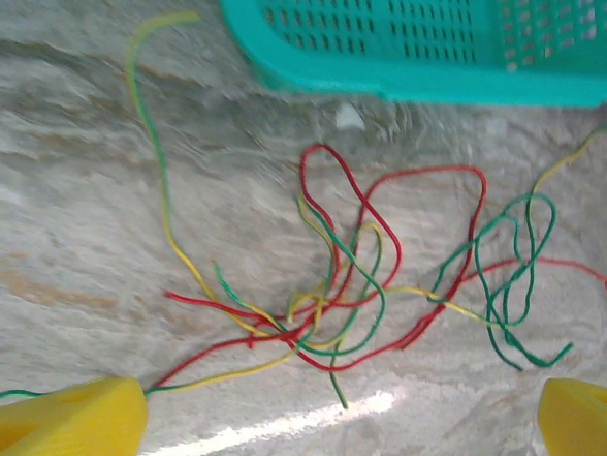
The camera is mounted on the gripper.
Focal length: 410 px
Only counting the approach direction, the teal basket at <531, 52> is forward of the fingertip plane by 26.3 centimeters.
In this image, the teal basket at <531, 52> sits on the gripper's right.
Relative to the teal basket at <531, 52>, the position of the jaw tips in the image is lower.
